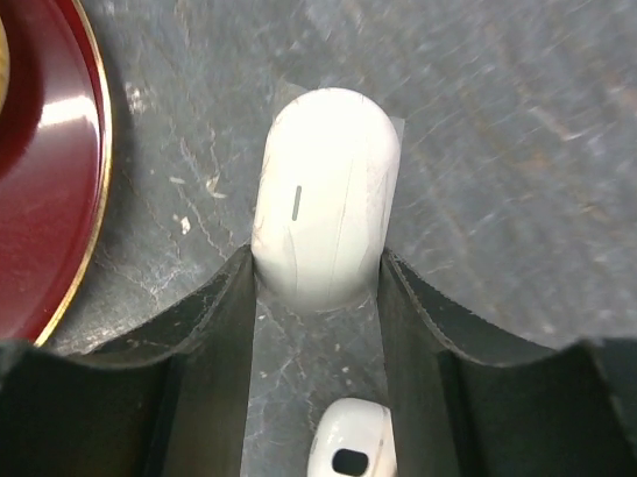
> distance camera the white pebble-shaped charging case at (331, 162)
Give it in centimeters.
12.4 cm
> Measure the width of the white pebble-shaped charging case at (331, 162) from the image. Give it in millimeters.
38 mm
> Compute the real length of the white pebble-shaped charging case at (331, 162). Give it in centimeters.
6.4 cm
